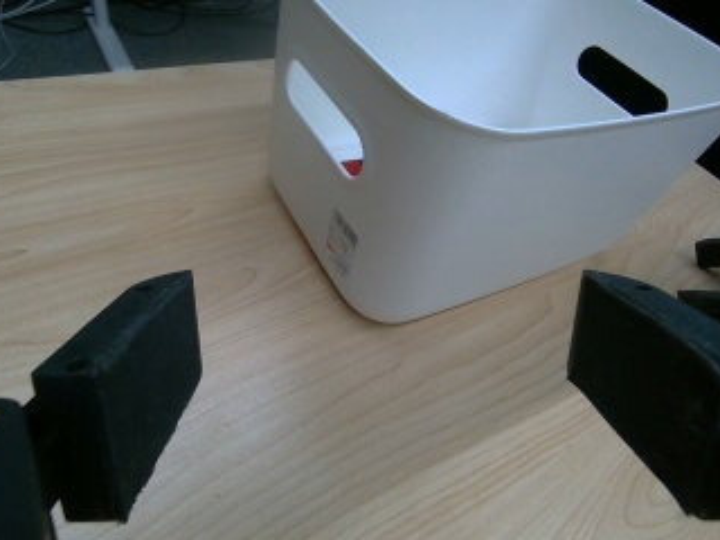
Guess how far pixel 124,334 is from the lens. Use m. about 0.070 meters
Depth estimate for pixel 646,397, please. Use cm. about 7.8 centimeters
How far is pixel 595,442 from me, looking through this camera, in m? about 0.286 meters
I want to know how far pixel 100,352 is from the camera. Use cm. about 6.5 centimeters
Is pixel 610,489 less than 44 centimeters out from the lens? yes
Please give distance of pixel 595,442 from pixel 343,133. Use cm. about 27.2 centimeters
